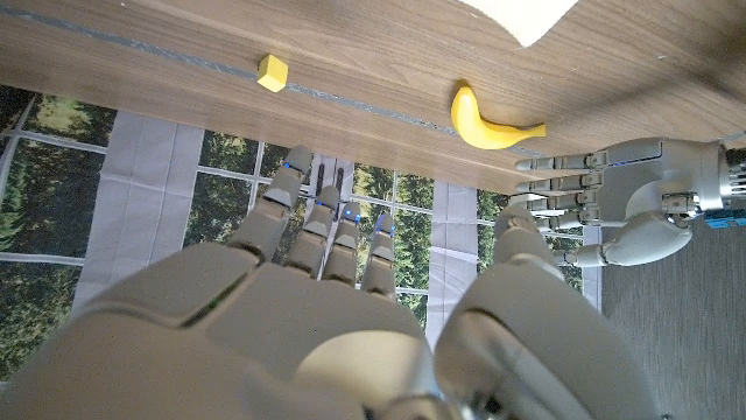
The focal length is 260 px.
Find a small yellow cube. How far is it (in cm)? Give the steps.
Position in the image: (273, 69)
Endpoints: (264, 86), (280, 61)
Span in pixels = sqrt((280 - 264)^2 + (86 - 61)^2) = 30 px
Actual span: about 3.4 cm
Distance = focal length * actual span / span in pixels = 260 * 3.4 / 30 = 29.5 cm
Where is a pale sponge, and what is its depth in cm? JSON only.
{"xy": [527, 16], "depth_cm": 19.1}
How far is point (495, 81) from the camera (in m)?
0.305
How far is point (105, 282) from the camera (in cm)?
49.4
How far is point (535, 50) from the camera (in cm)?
25.5
